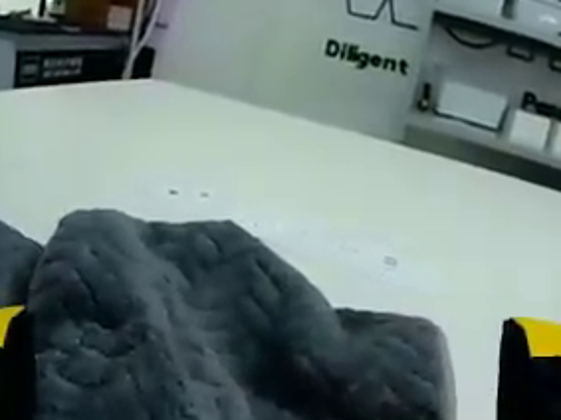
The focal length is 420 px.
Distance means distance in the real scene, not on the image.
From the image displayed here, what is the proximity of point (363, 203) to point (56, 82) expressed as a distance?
2.155m

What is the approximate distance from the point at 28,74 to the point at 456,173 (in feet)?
6.780

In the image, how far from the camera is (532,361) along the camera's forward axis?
91mm

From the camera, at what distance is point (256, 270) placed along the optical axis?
0.261 meters

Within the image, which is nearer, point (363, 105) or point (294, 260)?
point (294, 260)

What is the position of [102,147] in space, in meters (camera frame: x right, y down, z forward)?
(-0.231, -0.075, 0.506)

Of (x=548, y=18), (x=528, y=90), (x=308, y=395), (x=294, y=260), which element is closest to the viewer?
(x=308, y=395)

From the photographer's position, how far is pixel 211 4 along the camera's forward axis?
8.015 feet

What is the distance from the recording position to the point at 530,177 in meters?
2.263

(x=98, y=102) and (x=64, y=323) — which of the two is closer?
(x=64, y=323)

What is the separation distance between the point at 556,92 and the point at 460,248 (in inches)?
93.36

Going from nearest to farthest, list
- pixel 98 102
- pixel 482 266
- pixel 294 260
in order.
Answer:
1. pixel 294 260
2. pixel 482 266
3. pixel 98 102

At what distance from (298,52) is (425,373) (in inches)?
101.03

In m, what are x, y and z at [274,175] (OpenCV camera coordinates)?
(-0.008, -0.046, 0.561)

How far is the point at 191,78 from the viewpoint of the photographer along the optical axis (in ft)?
8.626

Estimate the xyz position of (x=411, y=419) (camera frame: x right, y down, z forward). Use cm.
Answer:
(6.4, 10.5, 18.2)

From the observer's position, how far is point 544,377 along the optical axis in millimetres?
85

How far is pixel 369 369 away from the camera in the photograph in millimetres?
202

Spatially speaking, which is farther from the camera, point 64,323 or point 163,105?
point 163,105

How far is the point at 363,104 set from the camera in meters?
2.533

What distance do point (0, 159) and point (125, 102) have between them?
411mm

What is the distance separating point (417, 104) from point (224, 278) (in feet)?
7.358

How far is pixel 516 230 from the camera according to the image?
1.786 feet
